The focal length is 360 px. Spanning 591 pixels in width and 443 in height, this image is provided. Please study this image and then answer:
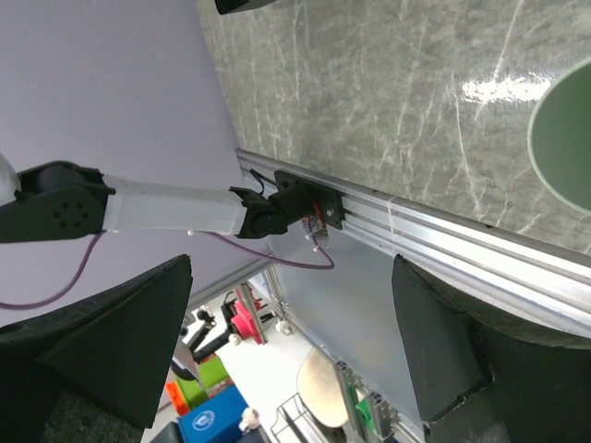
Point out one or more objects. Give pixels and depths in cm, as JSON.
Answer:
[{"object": "metal rail", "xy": [416, 235], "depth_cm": 45.7}]

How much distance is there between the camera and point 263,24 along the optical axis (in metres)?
0.54

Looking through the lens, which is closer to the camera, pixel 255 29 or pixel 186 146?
pixel 255 29

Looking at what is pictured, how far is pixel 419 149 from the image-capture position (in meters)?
0.39

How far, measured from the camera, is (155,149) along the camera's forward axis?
2.510 feet

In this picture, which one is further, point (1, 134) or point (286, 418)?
point (286, 418)

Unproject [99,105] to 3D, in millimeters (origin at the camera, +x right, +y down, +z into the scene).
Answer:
(-389, -218, 687)

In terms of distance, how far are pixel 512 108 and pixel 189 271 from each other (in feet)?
0.92

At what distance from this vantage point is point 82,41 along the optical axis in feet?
2.12

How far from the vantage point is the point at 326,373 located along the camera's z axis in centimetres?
157.4

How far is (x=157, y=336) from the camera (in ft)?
0.38

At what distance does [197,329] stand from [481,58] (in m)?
1.43

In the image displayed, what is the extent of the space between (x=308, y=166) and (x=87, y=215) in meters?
0.34

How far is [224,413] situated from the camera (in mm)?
2631

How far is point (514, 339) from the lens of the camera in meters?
0.07

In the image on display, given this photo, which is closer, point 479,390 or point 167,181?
point 479,390

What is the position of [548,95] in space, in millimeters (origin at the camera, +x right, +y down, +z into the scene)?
(116, -58, 168)

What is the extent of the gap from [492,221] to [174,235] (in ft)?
2.25
